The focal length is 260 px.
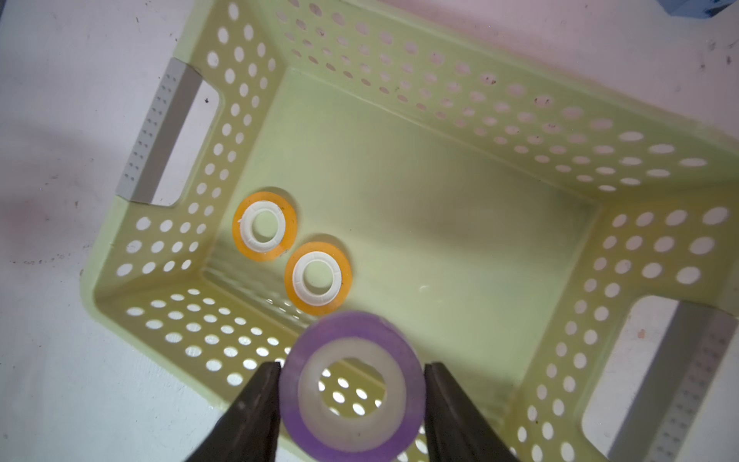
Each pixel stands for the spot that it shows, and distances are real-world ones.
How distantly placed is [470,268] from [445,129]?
104 mm

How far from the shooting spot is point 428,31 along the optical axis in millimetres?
134

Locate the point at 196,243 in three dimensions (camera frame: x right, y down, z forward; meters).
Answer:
(-0.134, 0.010, 0.214)

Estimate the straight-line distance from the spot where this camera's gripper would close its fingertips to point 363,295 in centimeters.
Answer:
11.9

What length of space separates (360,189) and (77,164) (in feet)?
0.902

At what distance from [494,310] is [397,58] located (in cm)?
18.3

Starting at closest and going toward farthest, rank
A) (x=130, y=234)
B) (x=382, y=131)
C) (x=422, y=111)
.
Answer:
(x=130, y=234) < (x=422, y=111) < (x=382, y=131)

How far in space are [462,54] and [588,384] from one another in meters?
0.182

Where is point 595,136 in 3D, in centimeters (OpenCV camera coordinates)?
(12.8, -4.7, 13.9)

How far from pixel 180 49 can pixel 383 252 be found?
18.5cm

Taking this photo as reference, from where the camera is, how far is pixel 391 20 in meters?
0.138

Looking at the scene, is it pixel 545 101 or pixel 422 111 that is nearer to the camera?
pixel 545 101

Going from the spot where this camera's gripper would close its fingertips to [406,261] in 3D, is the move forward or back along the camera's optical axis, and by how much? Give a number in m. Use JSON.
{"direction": "forward", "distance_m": 0.117}

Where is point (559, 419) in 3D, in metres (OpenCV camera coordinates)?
(0.119, 0.103, 0.152)

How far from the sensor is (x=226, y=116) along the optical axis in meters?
0.194

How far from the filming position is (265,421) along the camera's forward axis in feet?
0.255

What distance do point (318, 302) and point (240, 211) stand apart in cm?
9.9

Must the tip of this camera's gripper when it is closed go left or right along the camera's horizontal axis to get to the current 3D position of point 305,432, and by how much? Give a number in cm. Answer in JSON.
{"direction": "left", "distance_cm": 1.8}

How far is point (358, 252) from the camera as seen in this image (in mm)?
217

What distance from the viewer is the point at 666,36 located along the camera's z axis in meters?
0.204

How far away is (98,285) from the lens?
15.7 centimetres

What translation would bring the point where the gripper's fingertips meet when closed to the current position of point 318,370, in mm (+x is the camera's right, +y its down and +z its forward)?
(-15, -6, -6)

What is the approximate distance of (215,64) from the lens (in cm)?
17.4

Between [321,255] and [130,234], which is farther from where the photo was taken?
[321,255]

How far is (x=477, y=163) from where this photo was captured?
0.686 ft

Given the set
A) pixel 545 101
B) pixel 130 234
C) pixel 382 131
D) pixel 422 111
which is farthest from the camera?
pixel 382 131

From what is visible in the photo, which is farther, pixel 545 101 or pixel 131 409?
pixel 131 409
